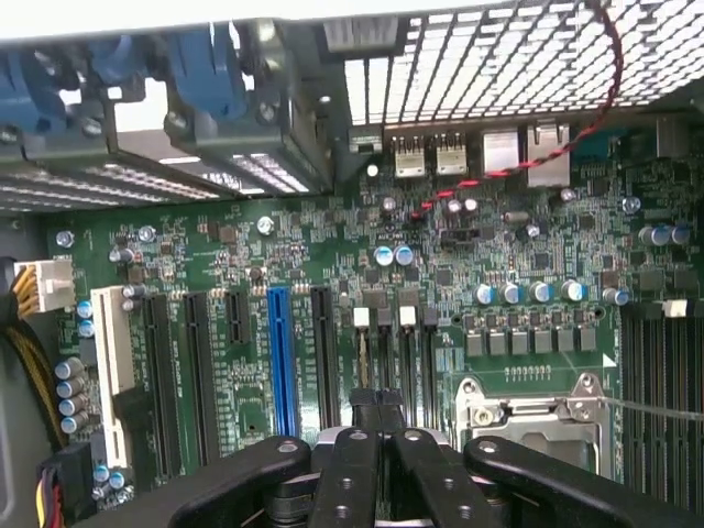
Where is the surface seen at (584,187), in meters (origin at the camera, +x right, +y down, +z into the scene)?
(0.109, -0.038, 0.201)

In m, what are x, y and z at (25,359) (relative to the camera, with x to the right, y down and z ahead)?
(-0.152, 0.042, 0.200)

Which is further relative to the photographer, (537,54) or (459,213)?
(459,213)

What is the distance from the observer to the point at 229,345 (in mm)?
213

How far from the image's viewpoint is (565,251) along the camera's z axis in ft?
0.67

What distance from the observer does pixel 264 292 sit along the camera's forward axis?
21.0 centimetres

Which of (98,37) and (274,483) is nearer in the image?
(98,37)

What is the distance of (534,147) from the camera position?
0.564ft

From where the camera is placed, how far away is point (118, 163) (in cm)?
11.2

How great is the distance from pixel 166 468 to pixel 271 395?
0.202ft

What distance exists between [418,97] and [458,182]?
0.07 metres

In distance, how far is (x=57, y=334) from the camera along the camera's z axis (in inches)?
8.52

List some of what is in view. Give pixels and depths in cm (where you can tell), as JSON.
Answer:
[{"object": "CPU socket", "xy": [534, 414], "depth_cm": 20.4}, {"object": "red-black wire", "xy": [517, 165]}, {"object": "ram", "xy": [364, 358], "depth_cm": 20.7}]

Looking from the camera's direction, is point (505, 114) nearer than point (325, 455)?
No

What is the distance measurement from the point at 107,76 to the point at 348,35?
0.06 m

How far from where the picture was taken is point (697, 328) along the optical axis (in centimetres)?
19.9

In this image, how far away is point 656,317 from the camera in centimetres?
18.4

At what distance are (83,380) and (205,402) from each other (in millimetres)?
66
